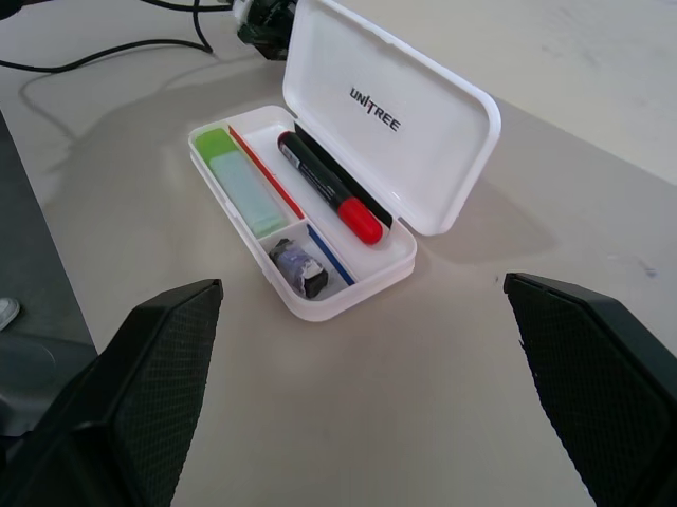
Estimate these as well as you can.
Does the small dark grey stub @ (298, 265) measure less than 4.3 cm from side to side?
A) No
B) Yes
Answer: B)
